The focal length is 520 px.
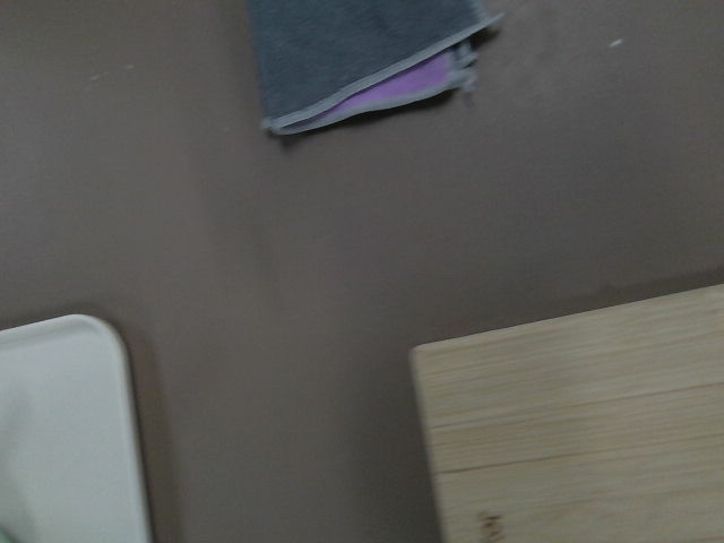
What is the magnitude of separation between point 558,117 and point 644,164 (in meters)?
0.049

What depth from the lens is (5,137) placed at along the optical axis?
1.209ft

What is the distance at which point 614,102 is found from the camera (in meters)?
0.266

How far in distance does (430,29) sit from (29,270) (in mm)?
307

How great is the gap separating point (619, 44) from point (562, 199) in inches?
3.26

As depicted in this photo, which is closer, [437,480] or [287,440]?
[437,480]

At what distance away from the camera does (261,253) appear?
1.036ft

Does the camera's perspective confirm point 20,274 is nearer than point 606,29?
No

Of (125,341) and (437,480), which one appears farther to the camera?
(125,341)

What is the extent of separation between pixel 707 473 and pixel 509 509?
0.298 ft

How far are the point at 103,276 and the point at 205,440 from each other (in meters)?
0.127

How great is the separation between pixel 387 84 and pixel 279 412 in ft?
0.652

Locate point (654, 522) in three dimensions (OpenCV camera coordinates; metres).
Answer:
(0.135, 0.117, 0.241)

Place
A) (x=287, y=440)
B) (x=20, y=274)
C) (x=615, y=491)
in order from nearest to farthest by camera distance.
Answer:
(x=615, y=491) → (x=287, y=440) → (x=20, y=274)

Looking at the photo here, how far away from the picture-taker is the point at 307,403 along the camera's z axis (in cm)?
30.7

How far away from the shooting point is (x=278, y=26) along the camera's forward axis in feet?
0.990

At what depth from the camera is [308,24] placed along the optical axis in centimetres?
29.8

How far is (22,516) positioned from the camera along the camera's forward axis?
14.05 inches

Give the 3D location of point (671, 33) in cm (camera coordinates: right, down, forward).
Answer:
(15.3, -11.8, 25.9)

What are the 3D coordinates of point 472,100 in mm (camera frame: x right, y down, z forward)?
(59, -92, 284)

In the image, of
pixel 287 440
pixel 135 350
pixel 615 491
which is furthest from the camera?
pixel 135 350

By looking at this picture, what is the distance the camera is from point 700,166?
25.5 centimetres

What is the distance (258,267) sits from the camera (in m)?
0.316
